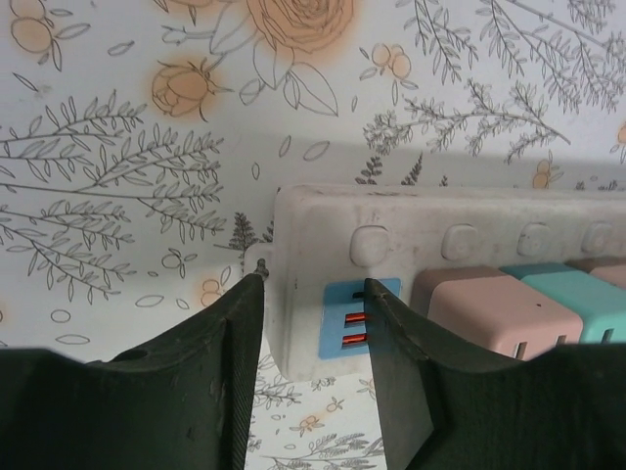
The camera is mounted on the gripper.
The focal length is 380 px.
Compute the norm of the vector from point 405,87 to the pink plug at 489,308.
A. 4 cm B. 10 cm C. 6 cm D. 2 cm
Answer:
B
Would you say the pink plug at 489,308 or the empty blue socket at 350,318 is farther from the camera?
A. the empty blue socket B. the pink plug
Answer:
A
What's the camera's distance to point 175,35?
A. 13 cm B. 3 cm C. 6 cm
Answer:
A
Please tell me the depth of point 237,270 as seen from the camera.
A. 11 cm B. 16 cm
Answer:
B
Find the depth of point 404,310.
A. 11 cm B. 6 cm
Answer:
A
